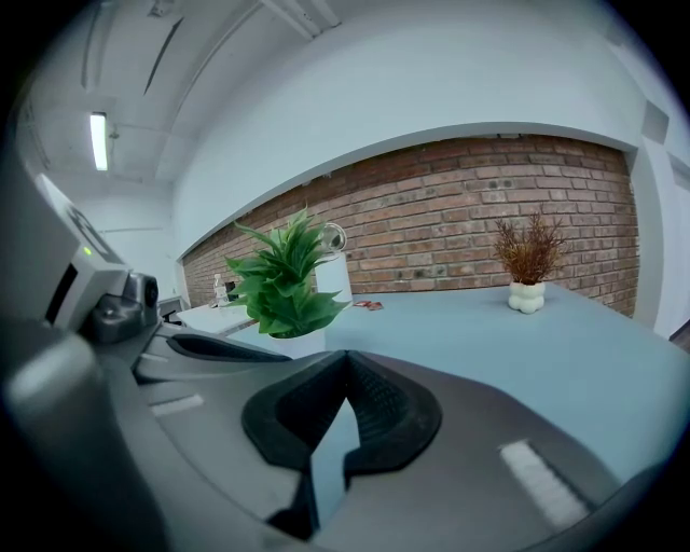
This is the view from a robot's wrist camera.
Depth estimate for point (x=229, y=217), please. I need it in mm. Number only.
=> 1078
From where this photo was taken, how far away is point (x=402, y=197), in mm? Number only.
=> 663
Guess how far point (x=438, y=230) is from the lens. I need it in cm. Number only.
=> 62.1
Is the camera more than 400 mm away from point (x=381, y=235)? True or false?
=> true
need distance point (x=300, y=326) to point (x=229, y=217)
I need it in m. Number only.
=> 1.304
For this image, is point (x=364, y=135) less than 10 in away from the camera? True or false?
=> false
